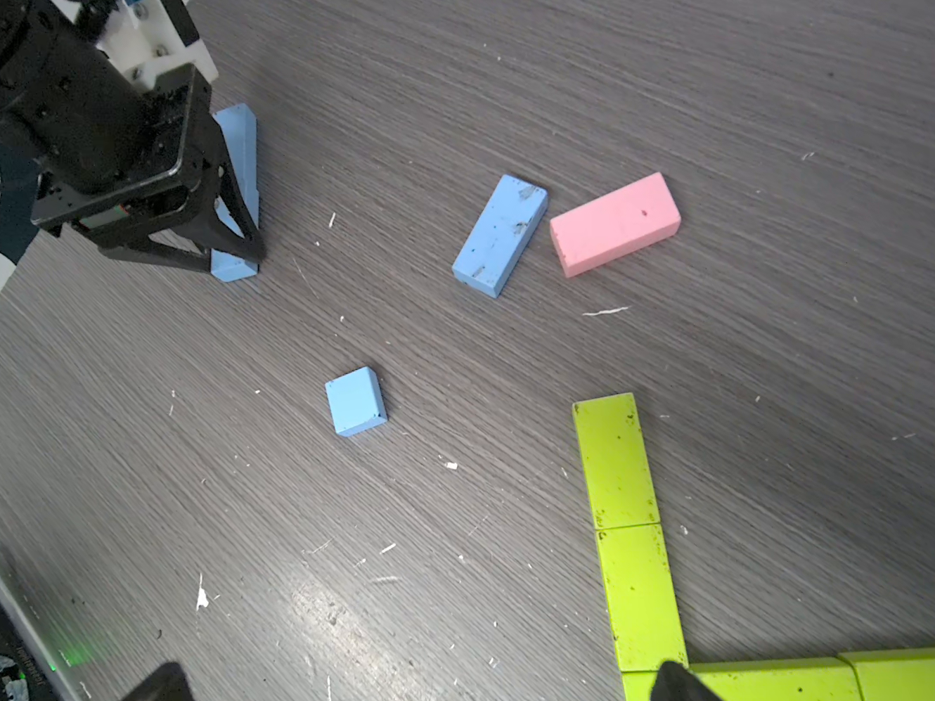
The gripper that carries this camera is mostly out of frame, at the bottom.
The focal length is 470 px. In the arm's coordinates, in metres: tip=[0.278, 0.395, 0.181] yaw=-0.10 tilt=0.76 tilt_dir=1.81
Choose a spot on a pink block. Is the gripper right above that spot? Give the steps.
Pink block: pixel (614, 223)
Spot straight below the gripper: (527, 594)
Offset right in the picture ~ 0.055 m
Offset up in the picture ~ 0.178 m
Picture right, in the arm's axes = (cos(yaw), sin(yaw)) = (cos(-0.10), sin(-0.10)) = (0.995, -0.100)
Picture up, in the arm's axes = (-sin(yaw), cos(yaw)) = (0.100, 0.995)
Move = offset right * picture right + offset up * picture up = 0.055 * (0.995, -0.100) + 0.178 * (0.100, 0.995) = (0.073, 0.172) m
Goal = tip + move = (0.278, 0.395) + (0.073, 0.172) = (0.351, 0.567) m
Length of the move = sqrt(0.073**2 + 0.172**2) = 0.187 m
Lined up (within 0.02 m)? 0.187 >= 0.02, so no
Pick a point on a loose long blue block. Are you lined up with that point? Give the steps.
Loose long blue block: pixel (500, 233)
Spot straight below the gripper: (527, 594)
Offset right in the picture ~ -0.005 m
Offset up in the picture ~ 0.183 m
Picture right, in the arm's axes = (cos(yaw), sin(yaw)) = (cos(-0.10), sin(-0.10)) = (0.995, -0.100)
Picture up, in the arm's axes = (-sin(yaw), cos(yaw)) = (0.100, 0.995)
Move = offset right * picture right + offset up * picture up = -0.005 * (0.995, -0.100) + 0.183 * (0.100, 0.995) = (0.013, 0.183) m
Goal = tip + move = (0.278, 0.395) + (0.013, 0.183) = (0.291, 0.578) m
Length of the move = sqrt(0.013**2 + 0.183**2) = 0.183 m
Lined up (within 0.02 m)? 0.183 >= 0.02, so no
